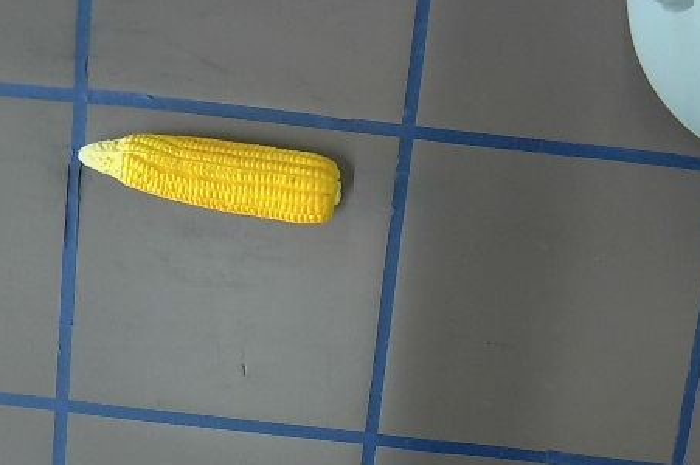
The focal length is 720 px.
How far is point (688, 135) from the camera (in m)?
0.524
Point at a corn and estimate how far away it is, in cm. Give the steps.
Position in the image: (289, 186)
Opposite edges: (80, 152), (340, 194)
Apparent size = sqrt((340 - 80)^2 + (194 - 152)^2) = 263 px
True size ≈ 18.6 cm
Distance from the camera = focal length * true size / apparent size = 720 * 18.6 / 263 = 50.9 cm
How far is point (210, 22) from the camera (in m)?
0.517
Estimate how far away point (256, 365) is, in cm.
55.1
